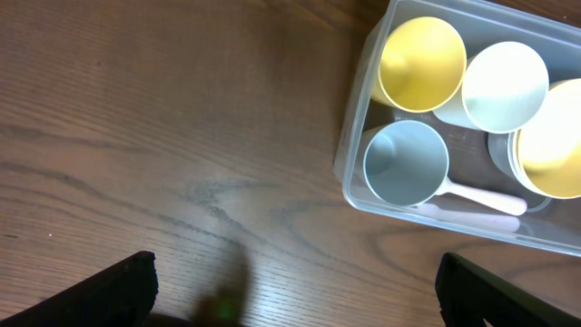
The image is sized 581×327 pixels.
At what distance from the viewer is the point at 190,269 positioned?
34.4cm

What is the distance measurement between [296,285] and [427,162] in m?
0.21

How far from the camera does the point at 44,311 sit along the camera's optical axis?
0.06m

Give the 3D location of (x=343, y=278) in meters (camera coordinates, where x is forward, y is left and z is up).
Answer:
(0.361, -0.062, -0.141)

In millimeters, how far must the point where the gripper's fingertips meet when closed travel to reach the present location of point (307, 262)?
273

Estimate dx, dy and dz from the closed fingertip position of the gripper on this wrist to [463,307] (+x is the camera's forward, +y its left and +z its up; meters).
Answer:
(-0.018, -0.046, -0.004)

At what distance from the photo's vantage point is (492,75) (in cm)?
26.1

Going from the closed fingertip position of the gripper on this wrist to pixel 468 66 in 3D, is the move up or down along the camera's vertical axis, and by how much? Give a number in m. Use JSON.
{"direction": "up", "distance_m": 0.116}

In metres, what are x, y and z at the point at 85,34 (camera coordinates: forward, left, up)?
(0.300, 0.213, 0.132)

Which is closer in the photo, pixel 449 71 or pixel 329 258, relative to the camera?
pixel 449 71

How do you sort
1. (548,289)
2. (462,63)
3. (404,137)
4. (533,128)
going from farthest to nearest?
(548,289) > (533,128) > (404,137) > (462,63)

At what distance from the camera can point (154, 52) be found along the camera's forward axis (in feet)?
1.01

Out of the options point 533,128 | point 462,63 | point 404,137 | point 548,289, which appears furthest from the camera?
point 548,289

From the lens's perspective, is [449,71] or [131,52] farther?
[131,52]

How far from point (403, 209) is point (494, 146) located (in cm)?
15.5

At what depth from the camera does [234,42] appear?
1.025 feet

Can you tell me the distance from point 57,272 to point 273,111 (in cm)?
30.7

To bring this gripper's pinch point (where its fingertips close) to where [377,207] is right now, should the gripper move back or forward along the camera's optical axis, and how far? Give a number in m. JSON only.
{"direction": "forward", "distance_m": 0.152}

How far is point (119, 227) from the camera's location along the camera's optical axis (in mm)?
331

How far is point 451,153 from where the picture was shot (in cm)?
34.6

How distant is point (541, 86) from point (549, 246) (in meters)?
0.15

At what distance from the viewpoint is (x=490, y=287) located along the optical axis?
69mm

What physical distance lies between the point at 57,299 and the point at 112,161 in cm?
29.5

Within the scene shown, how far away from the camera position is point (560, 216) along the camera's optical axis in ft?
1.22

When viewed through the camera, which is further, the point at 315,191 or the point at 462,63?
the point at 315,191

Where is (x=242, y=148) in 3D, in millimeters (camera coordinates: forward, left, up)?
(329, 56, 17)

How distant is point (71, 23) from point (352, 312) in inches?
17.80
